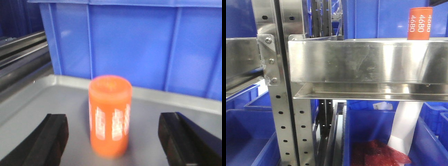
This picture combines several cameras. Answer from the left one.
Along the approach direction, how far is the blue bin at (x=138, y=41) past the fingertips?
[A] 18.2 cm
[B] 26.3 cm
A
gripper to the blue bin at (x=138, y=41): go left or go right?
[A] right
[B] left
A
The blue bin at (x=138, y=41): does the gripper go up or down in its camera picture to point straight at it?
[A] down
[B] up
B
